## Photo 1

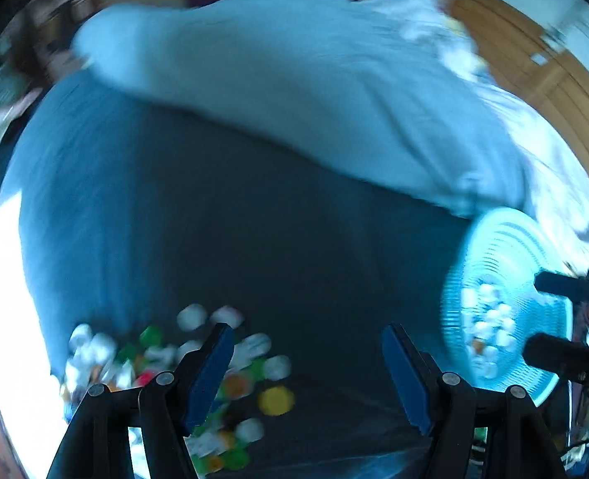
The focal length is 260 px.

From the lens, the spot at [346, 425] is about 27 centimetres away.
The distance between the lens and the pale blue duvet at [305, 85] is 46 centimetres.
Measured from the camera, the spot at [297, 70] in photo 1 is 46 centimetres away.
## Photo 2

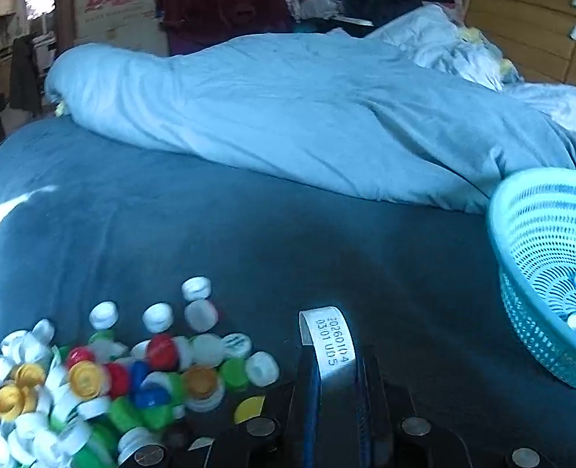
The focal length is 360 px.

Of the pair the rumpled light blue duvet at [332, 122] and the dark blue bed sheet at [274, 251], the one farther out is the rumpled light blue duvet.
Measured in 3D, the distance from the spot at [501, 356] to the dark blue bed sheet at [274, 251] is 30 centimetres.
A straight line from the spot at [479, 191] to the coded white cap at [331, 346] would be 50 centimetres long.
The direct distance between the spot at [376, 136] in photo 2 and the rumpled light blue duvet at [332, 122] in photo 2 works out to 10 centimetres.
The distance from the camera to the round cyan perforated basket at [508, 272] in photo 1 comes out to 39 centimetres.
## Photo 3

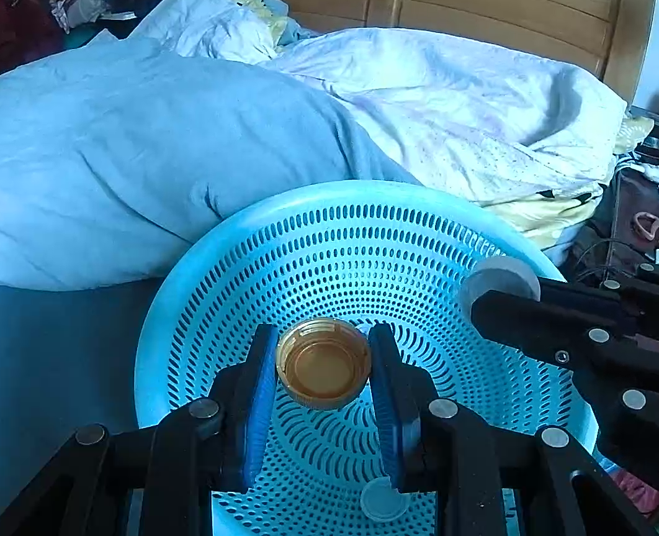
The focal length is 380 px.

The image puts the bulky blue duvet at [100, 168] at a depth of 47 centimetres.
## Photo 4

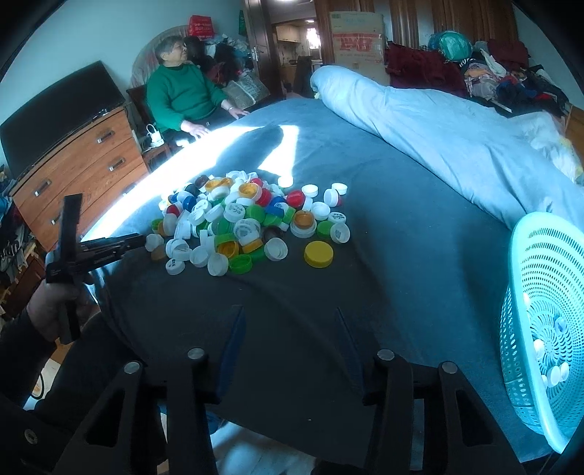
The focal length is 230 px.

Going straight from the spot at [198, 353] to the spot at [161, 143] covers 149 centimetres.
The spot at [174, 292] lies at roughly 28 centimetres from the camera.
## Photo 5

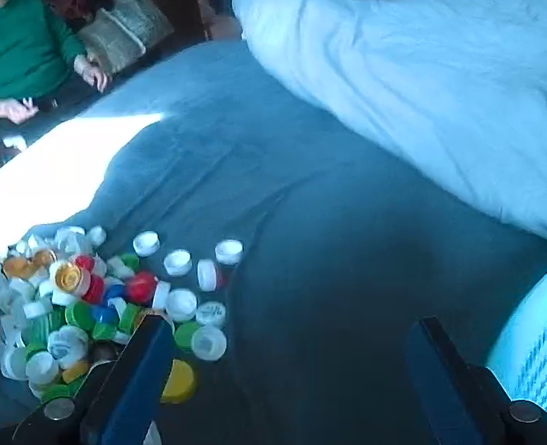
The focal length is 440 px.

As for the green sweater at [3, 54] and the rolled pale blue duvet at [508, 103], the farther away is the green sweater.
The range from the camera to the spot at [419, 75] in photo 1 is 49 centimetres.
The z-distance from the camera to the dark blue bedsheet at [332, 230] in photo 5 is 51 centimetres.
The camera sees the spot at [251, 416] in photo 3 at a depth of 8 centimetres.
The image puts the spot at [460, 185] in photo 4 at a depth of 39 centimetres.
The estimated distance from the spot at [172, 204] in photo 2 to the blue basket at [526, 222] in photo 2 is 53 centimetres.
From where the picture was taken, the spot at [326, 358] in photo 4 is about 21 centimetres away.
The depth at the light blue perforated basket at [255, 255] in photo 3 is 36 centimetres.
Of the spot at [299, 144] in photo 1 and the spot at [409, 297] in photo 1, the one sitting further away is the spot at [299, 144] in photo 1.
